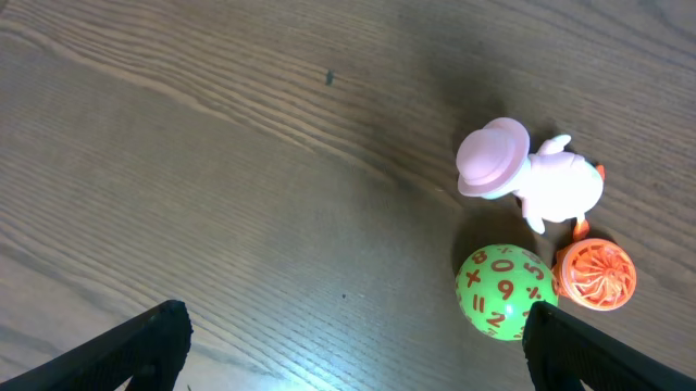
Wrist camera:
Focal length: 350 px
Operator: Checking: how far is the spot at pixel (598, 43) from my camera right now, in mm? Roughly is fine. Return JSON.
Robot: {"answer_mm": 319}
Operator: Which is nearer in depth, the spot at pixel (97, 375) or the spot at pixel (21, 326)? Return JSON.
Robot: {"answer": "spot at pixel (97, 375)"}
Operator: Along the viewing direction, how far away is the spot at pixel (92, 254), in mm? Roughly is fine. Return JSON.
Robot: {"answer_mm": 312}
Operator: Work out how far the spot at pixel (150, 253) is from the camera's viewpoint. Measure in mm. Roughly is fine. Return JSON.
Robot: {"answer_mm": 309}
Operator: The spot at pixel (92, 254) from the spot at pixel (97, 375), distance, in mm? Roughly is fine. Return JSON.
Robot: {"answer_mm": 308}
Operator: For this image, determine the depth of the spot at pixel (559, 45). Measure in mm. Roughly is fine. Return JSON.
Robot: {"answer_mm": 321}
